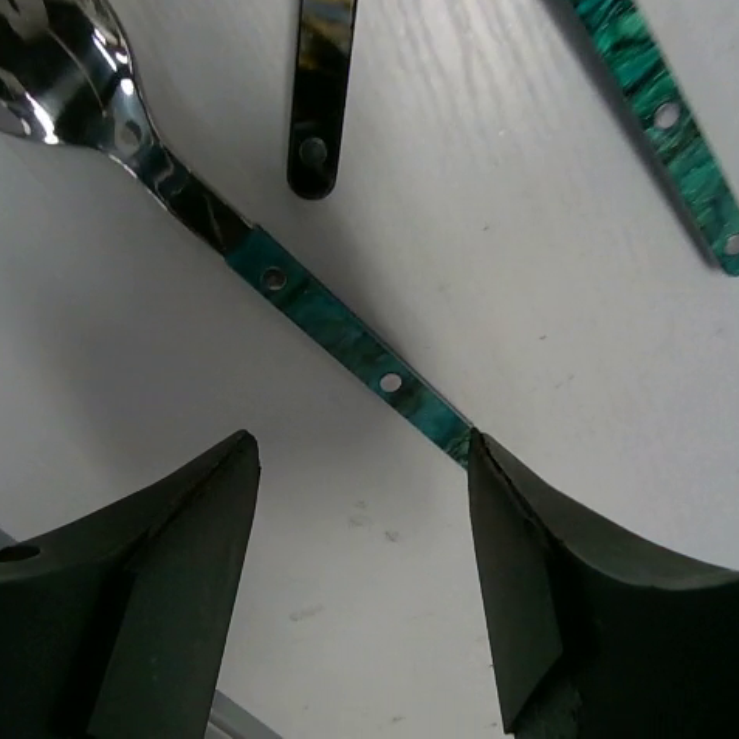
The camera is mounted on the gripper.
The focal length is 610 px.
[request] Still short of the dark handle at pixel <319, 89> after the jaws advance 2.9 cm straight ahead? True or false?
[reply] True.
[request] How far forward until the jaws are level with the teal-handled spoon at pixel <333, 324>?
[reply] Estimated 37 mm.
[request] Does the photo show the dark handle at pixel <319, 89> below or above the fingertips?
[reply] The dark handle at pixel <319, 89> appears above the fingertips in the photo.
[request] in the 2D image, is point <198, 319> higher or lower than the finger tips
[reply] Point <198, 319> is higher in the 2D image.
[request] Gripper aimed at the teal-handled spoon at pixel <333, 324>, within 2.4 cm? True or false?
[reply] True.
